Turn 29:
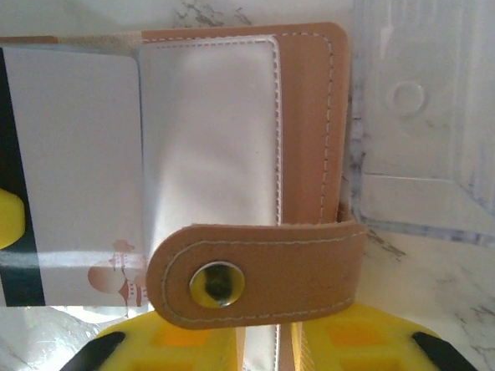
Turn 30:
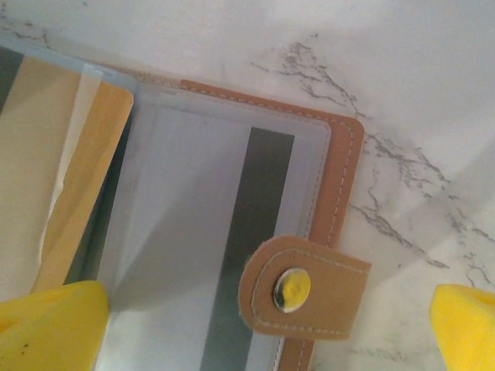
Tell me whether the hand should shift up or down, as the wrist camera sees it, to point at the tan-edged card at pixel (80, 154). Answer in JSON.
{"estimate": "up"}
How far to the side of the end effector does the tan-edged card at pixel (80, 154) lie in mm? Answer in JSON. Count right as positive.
{"right_mm": -53}
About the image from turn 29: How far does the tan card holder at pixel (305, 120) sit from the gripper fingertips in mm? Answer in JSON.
{"estimate_mm": 51}
